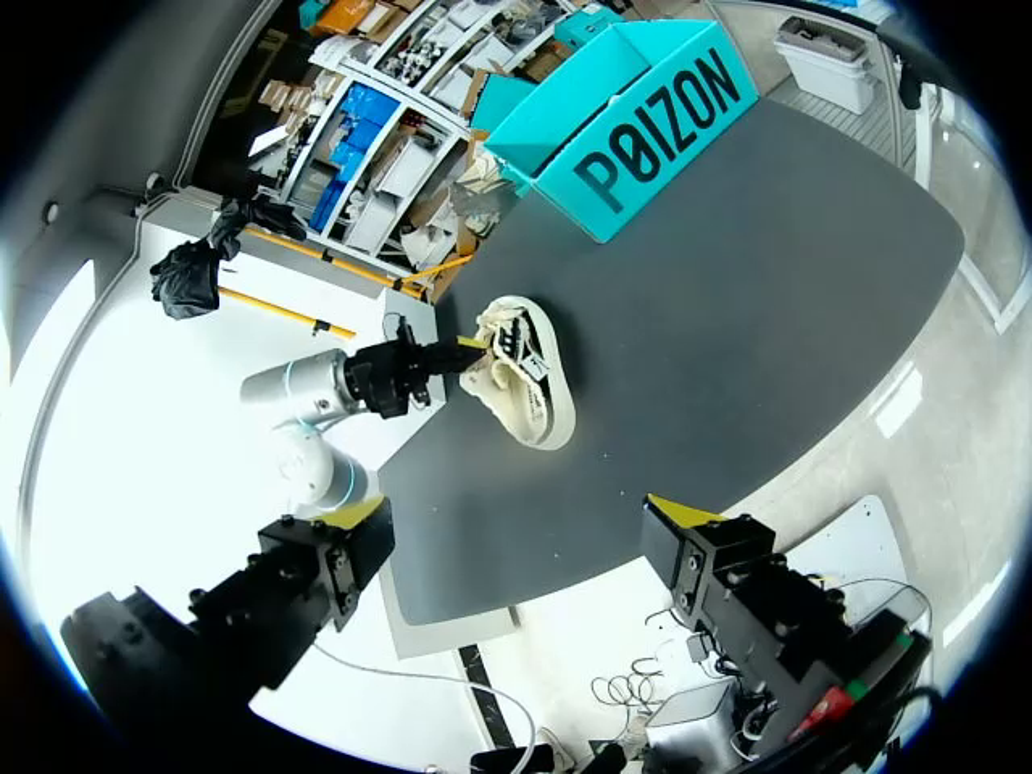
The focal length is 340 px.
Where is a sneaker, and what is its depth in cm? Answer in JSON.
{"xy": [536, 418], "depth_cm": 44.1}
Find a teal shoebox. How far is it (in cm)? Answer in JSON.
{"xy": [621, 112], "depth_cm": 30.3}
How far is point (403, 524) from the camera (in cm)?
68.3
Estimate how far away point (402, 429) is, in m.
0.705
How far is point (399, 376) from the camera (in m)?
0.405
